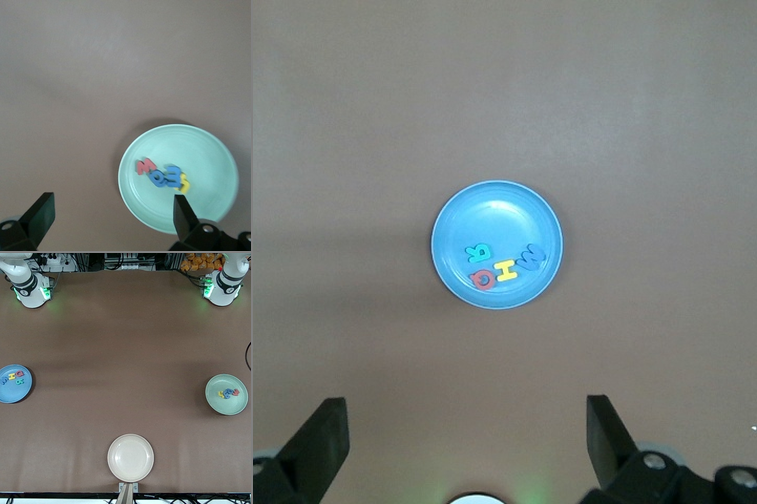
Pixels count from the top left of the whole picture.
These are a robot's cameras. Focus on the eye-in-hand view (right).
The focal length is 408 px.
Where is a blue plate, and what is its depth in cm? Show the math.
Position in the image: (494, 215)
Opposite edges: (431, 245), (563, 245)
Size in the image = 563 - 431 = 132 px
True size ≈ 20.0 cm
Depth = focal length * true size / size in the image = 408 * 20.0 / 132 = 61.8 cm
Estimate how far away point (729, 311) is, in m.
0.654
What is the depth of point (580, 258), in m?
0.640
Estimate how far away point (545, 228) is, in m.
0.618
